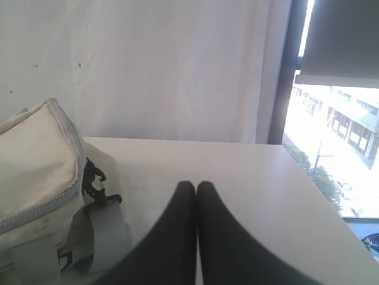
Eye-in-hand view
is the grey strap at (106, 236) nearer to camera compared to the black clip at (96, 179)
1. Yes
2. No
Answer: 1
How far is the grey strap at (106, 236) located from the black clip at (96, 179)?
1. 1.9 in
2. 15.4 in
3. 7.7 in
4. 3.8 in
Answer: 4
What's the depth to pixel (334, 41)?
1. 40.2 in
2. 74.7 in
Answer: 1
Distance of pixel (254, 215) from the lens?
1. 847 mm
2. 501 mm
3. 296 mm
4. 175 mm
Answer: 2
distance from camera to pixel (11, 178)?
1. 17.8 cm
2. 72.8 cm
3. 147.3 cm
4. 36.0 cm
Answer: 4
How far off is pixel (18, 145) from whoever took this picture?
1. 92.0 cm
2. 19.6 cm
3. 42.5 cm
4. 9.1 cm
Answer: 3
